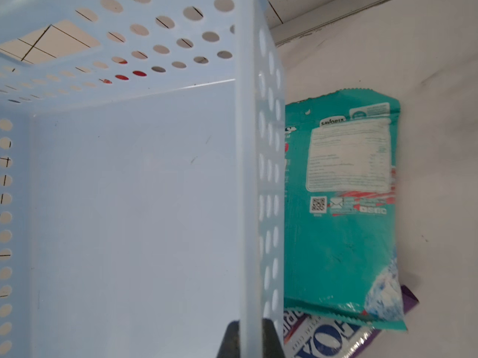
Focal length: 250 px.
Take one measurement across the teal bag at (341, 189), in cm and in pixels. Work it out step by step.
Actual size: about 17.1 cm
Endpoints: (339, 91), (345, 320)
Apparent size = sqrt((345 - 339)^2 + (320 - 91)^2) = 229 px
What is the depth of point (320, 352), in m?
0.19
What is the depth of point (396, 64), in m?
0.20
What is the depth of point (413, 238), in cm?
17.6
